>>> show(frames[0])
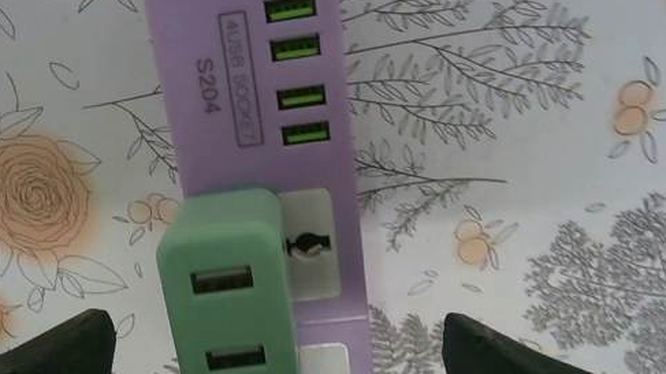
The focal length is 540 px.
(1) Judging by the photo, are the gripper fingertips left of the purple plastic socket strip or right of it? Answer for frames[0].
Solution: Right
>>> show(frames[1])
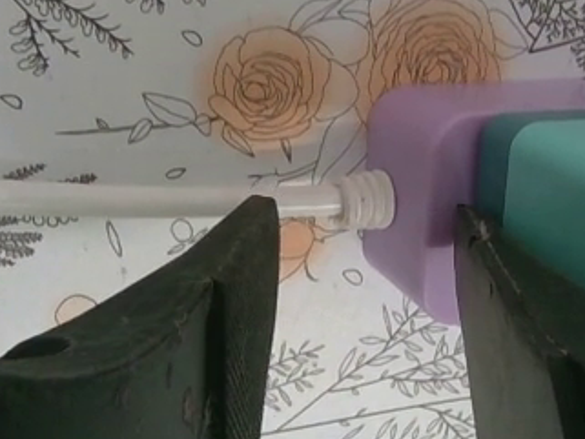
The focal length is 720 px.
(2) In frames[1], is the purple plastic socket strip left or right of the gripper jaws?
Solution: Right
